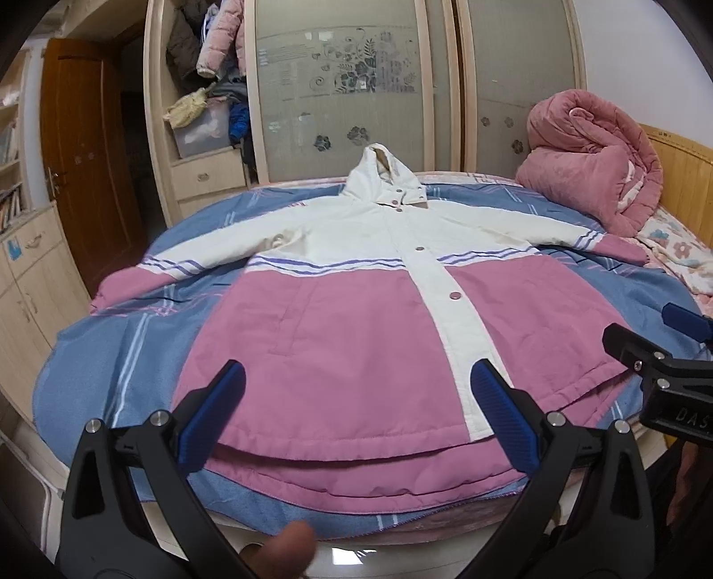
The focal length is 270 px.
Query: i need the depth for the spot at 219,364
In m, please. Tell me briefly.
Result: Roughly 0.23 meters.
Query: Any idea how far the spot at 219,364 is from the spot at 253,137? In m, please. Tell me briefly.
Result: Best guess: 1.15 meters.
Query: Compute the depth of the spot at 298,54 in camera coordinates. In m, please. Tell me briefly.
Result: 0.87 meters from the camera.
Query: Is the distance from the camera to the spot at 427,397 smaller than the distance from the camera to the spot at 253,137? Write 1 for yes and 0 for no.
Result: 1
